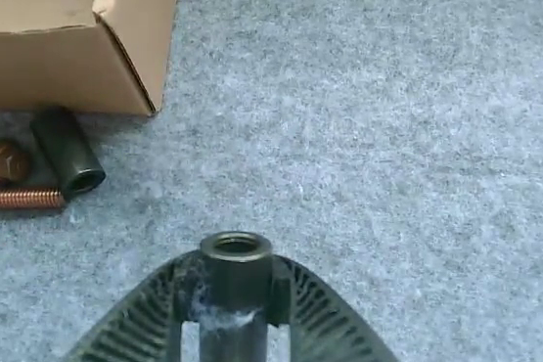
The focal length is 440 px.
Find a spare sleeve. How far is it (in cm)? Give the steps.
Pixel: (66, 153)
Endpoints: (46, 109), (87, 191)
Apparent size = √((87 - 46)² + (191 - 109)²) = 92 px
True size ≈ 3.8 cm
Depth = focal length × true size / apparent size = 440 × 3.8 / 92 = 18.2 cm
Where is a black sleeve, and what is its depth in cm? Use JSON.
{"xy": [232, 321], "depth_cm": 10.8}
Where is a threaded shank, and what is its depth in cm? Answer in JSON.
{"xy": [17, 201], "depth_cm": 18.2}
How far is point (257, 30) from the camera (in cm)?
21.7
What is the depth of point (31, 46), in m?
0.144
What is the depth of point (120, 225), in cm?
18.7
